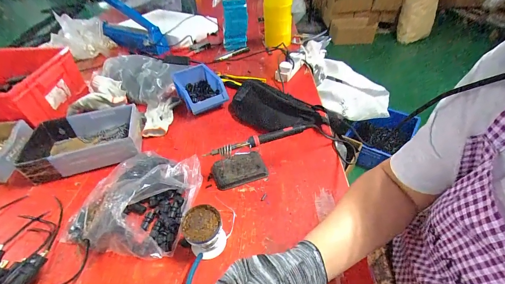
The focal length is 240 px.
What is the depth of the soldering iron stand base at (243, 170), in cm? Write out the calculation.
Edge pixels: (212, 177), (263, 160)
True size parallel to the image plane ≈ 12.7 cm
Size in the image = √((263 - 212)² + (177 - 160)²) = 54 px
Distance = focal length · true size / size in the image = 240 · 12.7 / 54 = 56.4 cm
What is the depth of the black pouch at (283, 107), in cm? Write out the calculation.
Edge pixels: (242, 83), (325, 123)
True size parallel to the image plane ≈ 25.6 cm
Size in the image = √((325 - 242)² + (123 - 83)²) = 92 px
Distance = focal length · true size / size in the image = 240 · 25.6 / 92 = 66.8 cm
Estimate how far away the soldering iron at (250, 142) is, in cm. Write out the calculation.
Edge pixels: (205, 156), (306, 125)
True size parallel to the image plane ≈ 23.2 cm
Size in the image = √((306 - 205)² + (156 - 125)²) = 106 px
Distance = focal length · true size / size in the image = 240 · 23.2 / 106 = 52.5 cm
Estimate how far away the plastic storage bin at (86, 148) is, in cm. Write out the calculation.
Edge pixels: (17, 158), (141, 131)
True size parallel to the image plane ≈ 32.6 cm
Size in the image = √((141 - 17)² + (158 - 131)²) = 127 px
Distance = focal length · true size / size in the image = 240 · 32.6 / 127 = 61.6 cm
